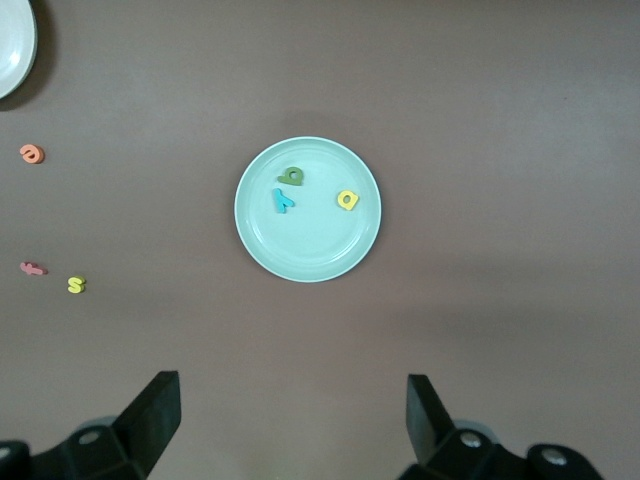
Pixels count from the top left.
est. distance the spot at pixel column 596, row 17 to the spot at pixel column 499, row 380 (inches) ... 20.5
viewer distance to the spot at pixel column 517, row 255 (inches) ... 22.0
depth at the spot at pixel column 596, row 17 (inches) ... 19.6
